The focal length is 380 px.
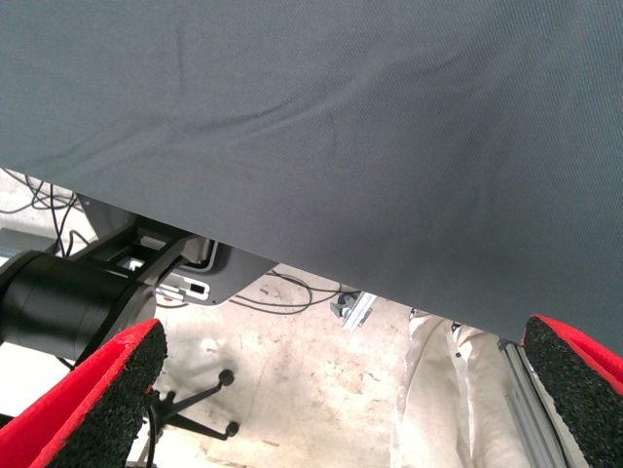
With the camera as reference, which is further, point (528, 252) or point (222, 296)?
point (222, 296)

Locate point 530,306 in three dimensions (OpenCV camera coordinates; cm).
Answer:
(13.1, 4.0, 22.6)

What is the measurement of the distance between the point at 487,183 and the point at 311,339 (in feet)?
4.978

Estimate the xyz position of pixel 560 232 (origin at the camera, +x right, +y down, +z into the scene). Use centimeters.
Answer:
(13.2, -0.4, 19.9)

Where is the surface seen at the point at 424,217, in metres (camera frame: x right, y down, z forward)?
(0.060, -0.012, 0.202)

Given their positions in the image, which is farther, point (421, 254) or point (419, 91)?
point (421, 254)

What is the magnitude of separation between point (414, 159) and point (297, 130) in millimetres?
59

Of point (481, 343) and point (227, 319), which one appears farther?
point (227, 319)

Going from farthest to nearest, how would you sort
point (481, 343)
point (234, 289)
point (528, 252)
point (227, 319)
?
1. point (227, 319)
2. point (481, 343)
3. point (234, 289)
4. point (528, 252)

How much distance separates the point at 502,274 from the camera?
0.709ft

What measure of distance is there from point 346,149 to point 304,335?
1.509 metres

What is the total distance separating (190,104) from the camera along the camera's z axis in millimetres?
182

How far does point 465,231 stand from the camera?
20.4cm

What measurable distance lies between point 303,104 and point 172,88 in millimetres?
63

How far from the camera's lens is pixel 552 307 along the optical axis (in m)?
0.224

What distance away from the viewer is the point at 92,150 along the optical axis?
0.652 feet

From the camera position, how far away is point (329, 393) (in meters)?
1.839

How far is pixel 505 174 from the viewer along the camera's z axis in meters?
0.185

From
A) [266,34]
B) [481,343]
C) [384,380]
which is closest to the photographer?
[266,34]

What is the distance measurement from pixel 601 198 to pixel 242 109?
0.184 meters

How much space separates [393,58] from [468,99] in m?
0.039

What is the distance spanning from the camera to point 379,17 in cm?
15.5

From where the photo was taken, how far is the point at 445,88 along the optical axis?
0.548 feet
